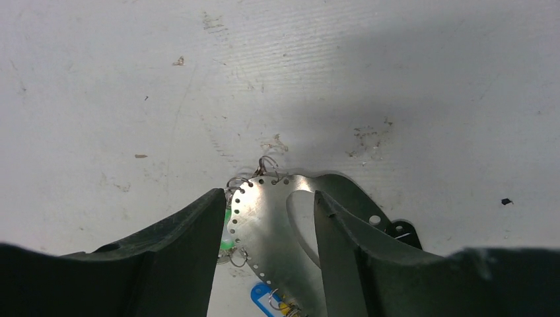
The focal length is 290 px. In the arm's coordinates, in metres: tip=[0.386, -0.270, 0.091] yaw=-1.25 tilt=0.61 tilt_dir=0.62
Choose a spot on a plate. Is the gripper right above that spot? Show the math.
Plate: pixel (268, 231)
Going straight down, the gripper lands at: (292, 155)
Gap right in the picture ≈ -0.020 m
Gap up in the picture ≈ -0.070 m
Picture right, in the arm's axes = (cos(yaw), sin(yaw)) = (cos(-1.25), sin(-1.25)) = (0.315, -0.949)
Picture up, in the arm's axes = (-sin(yaw), cos(yaw)) = (0.949, 0.315)
Move = gap right × picture right + gap up × picture up = -0.020 × (0.315, -0.949) + (-0.070) × (0.949, 0.315) = (-0.073, -0.003) m
Goal = tip + move = (0.386, -0.270) + (-0.073, -0.003) = (0.313, -0.273) m
Distance to move = √((-0.073)² + (-0.003)²) = 0.073 m
Lined up (within 0.02 m)? 0.073 ≥ 0.02, so no
